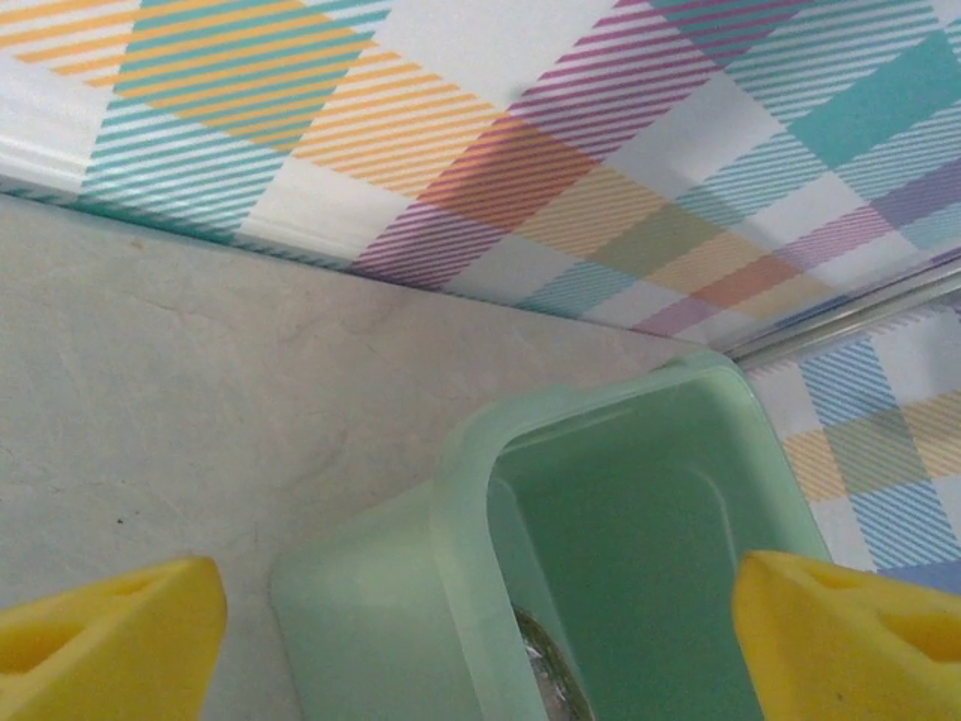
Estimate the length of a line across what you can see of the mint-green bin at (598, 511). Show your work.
True size ~ 29.0 cm
Edge pixels: (285, 645), (810, 516)
Size in pixels = sqrt((810 - 285)**2 + (645 - 516)**2) = 541 px
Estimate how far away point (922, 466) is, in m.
0.672
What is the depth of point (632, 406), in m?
0.328
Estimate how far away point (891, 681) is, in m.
0.061
